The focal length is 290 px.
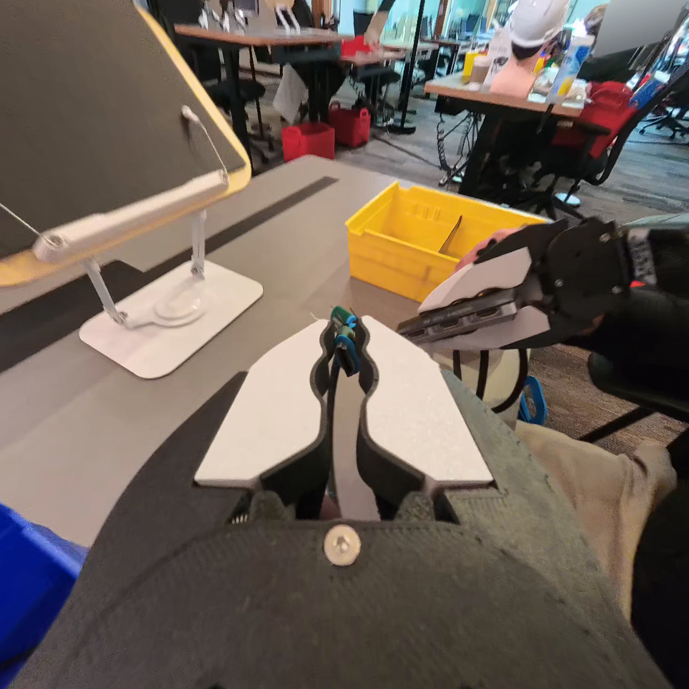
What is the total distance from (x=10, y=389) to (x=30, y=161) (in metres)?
0.264

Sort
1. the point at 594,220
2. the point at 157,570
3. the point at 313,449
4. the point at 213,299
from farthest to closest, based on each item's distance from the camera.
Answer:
the point at 213,299
the point at 594,220
the point at 313,449
the point at 157,570

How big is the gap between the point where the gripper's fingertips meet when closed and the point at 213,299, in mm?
388

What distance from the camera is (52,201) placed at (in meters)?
0.260

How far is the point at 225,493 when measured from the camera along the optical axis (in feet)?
0.199

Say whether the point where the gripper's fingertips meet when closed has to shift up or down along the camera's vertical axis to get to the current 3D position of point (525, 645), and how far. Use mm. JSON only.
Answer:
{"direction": "down", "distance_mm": 51}

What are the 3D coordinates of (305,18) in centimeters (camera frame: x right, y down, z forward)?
(-32.0, -270.1, 239.5)

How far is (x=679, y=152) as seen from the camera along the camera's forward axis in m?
3.762

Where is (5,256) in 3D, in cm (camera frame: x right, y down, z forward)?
(-27.9, -7.3, 23.8)

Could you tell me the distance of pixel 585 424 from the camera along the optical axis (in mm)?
1156

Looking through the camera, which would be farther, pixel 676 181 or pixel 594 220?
pixel 676 181

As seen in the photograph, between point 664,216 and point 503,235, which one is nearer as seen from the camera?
point 664,216

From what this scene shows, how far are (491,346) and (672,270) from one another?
0.355 feet

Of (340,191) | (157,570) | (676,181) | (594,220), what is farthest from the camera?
(676,181)

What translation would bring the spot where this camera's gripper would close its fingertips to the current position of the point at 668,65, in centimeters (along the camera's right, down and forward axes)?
(349.6, -299.4, 297.4)

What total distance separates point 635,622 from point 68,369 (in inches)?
24.92

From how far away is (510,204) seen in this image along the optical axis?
93.30 inches

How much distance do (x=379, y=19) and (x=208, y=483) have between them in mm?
4197

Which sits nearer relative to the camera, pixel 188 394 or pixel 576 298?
pixel 576 298

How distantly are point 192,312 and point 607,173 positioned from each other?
2443 millimetres

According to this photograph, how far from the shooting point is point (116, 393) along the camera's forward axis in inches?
13.78

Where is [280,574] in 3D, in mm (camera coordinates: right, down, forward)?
(-10, 36, 45)

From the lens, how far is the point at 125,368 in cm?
37.3

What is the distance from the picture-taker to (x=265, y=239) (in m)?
0.595

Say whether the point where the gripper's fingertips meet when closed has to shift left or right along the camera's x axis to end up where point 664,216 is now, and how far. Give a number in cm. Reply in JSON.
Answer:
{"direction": "right", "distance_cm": 20.5}

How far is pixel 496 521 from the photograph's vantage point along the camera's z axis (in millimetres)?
56

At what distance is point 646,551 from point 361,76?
386.6 cm
